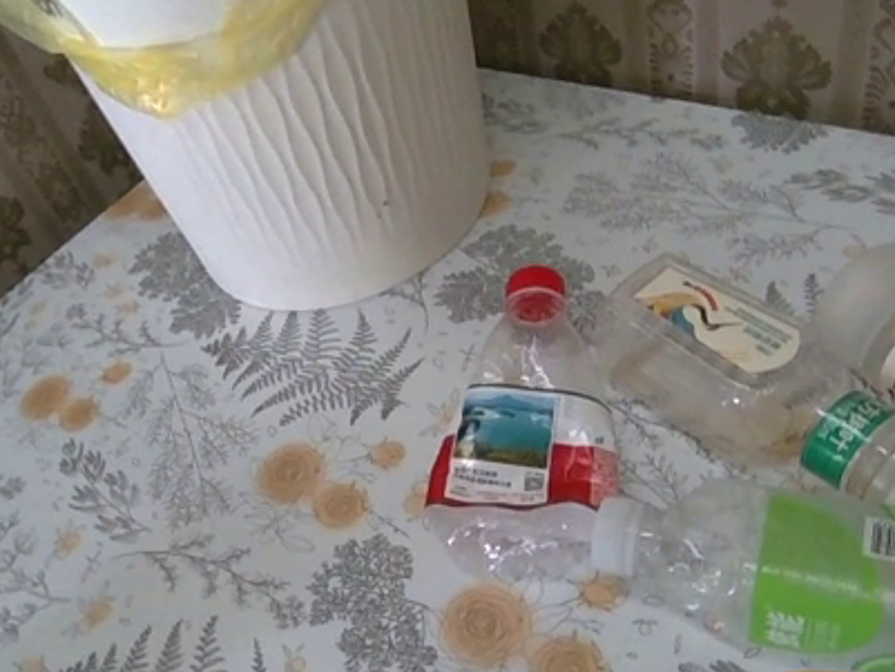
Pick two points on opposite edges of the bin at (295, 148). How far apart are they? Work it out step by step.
Actual size ≈ 21.5 cm
Edge pixels: (175, 221), (470, 29)
Size in pixels = √((470 − 175)² + (221 − 29)²) = 352 px
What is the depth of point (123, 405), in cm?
58.3
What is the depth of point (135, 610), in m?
0.470
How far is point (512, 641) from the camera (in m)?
0.391
